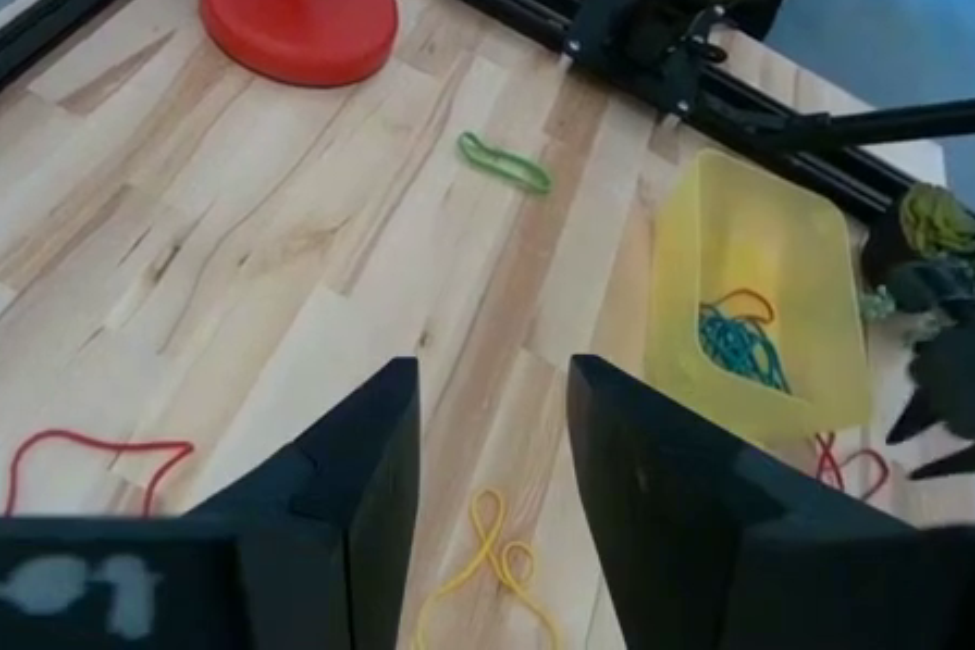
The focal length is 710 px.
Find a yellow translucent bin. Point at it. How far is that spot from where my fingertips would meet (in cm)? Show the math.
Where the fingertips would meet: pixel (503, 388), depth: about 11.0 cm
Yellow translucent bin: pixel (749, 233), depth: about 57.1 cm
Forward = object depth - fingertip depth = 57.1 - 11.0 = 46.1 cm
Right of the fingertips: about 24.3 cm
Down from the fingertips: about -4.5 cm
Straight-line distance = sqrt(forward^2 + right^2 + down^2) = sqrt(46.1^2 + 24.3^2 + (-4.5)^2) = 52.3 cm
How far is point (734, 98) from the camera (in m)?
0.66
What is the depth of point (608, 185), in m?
0.56
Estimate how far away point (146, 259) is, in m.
0.40
